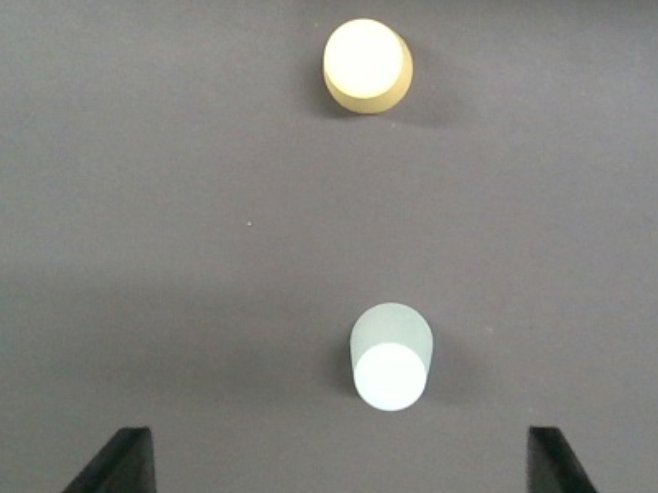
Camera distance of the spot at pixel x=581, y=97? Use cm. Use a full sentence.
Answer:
From where the picture was taken, the spot at pixel x=581, y=97 is about 52.4 cm away.
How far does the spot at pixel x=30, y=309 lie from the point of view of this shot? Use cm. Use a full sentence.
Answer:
The picture puts the spot at pixel x=30, y=309 at a depth of 60.9 cm.
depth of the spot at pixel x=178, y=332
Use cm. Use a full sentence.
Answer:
Measured from the camera, the spot at pixel x=178, y=332 is 59.8 cm away.
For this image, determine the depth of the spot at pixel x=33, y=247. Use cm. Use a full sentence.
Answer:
From where the picture was taken, the spot at pixel x=33, y=247 is about 59.8 cm away.
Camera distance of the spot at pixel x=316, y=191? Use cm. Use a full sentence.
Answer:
The spot at pixel x=316, y=191 has a depth from the camera of 56.2 cm.
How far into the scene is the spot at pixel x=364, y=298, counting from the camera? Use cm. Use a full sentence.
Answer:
The spot at pixel x=364, y=298 appears at a camera distance of 57.4 cm.
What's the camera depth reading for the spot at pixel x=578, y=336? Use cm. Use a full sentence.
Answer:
From where the picture was taken, the spot at pixel x=578, y=336 is about 56.0 cm away.
